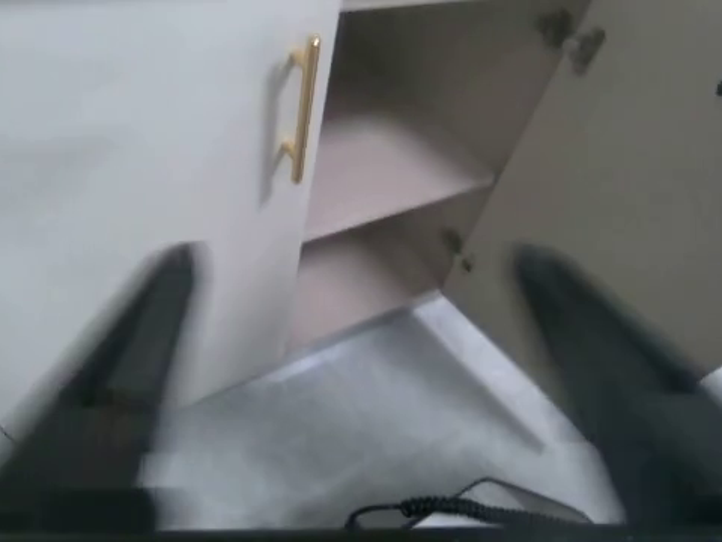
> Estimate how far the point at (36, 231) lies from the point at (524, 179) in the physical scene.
0.651 m
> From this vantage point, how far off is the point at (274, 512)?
0.795 m
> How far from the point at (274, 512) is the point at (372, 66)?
0.830 m
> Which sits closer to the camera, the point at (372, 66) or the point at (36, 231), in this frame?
the point at (36, 231)
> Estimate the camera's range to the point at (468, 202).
0.880 m
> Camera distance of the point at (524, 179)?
0.768 m
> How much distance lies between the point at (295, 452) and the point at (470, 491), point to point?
0.315 m
